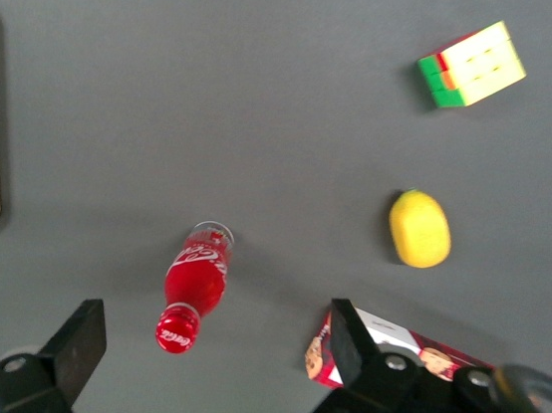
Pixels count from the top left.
> would 40 cm of forward travel leave the gripper short of the colour cube
Answer yes or no.
No
> In 3D, how far are the fingertips from the yellow lemon?
29.7 cm
> gripper has to go left to reach the colour cube? Answer yes or no.
No
> Going 20 cm along the direction the fingers point: short of the red cookie box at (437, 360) still? Answer yes or no.
Yes
> Hey, is the hand aimed at the bottle to within about 4 cm? Answer yes or no.
No
> Tool tip moves 6 cm along its heading. Still short of the bottle afterwards? Answer yes or no.
Yes
> How far must the end effector travel sideways and vertically to aim directly at the red cookie box?
Right 22.6 cm, down 18.1 cm
